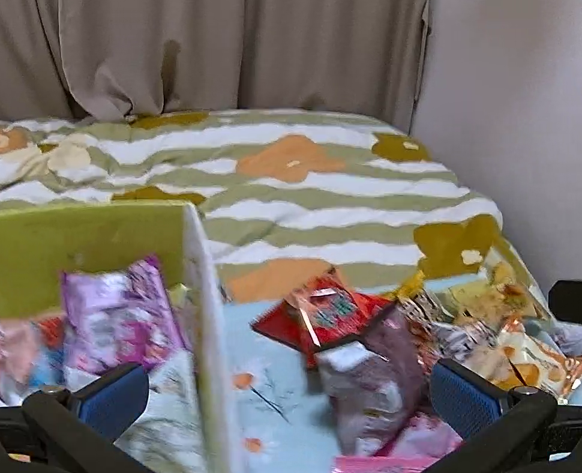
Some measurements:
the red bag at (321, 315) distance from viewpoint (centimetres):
42.8
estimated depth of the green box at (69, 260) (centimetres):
43.6
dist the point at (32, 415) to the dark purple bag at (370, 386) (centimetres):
29.8
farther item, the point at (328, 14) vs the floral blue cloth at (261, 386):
point at (328, 14)
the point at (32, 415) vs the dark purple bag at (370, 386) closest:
point at (32, 415)
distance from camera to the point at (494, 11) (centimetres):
115.0
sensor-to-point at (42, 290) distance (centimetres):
43.4
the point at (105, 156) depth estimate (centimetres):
110.8
